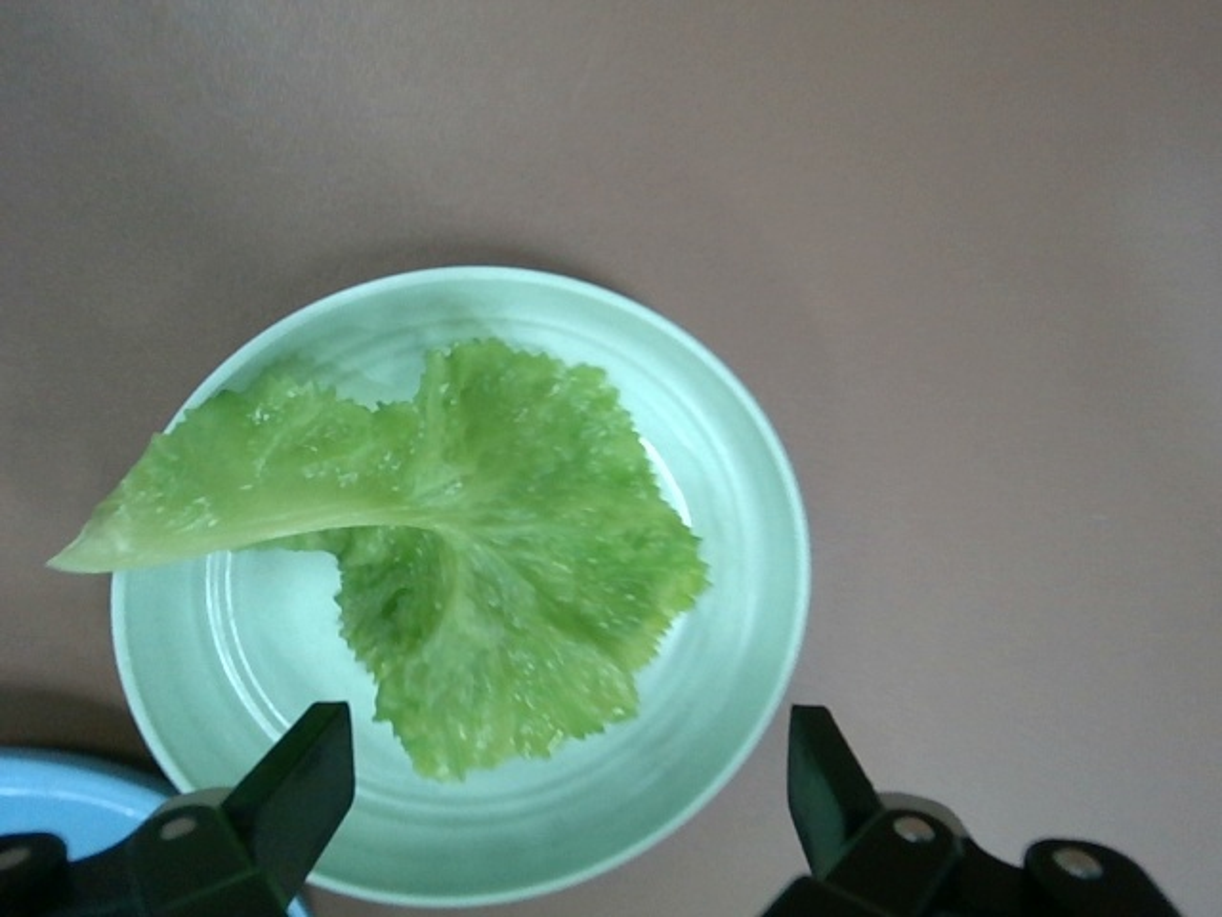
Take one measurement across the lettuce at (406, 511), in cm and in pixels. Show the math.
True span ≈ 15.0 cm
Opposite edges: (207, 399), (655, 653)
Span in the image = √((655 - 207)² + (653 - 399)²) = 515 px
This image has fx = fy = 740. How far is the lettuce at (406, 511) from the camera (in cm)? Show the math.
Depth = focal length · true span / span in the image = 740 · 15.0 / 515 = 21.6 cm
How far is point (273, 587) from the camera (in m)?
0.22
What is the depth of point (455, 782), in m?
0.25
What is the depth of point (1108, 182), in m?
0.26
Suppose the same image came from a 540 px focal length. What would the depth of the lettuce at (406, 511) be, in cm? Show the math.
Depth = focal length · true span / span in the image = 540 · 15.0 / 515 = 15.7 cm
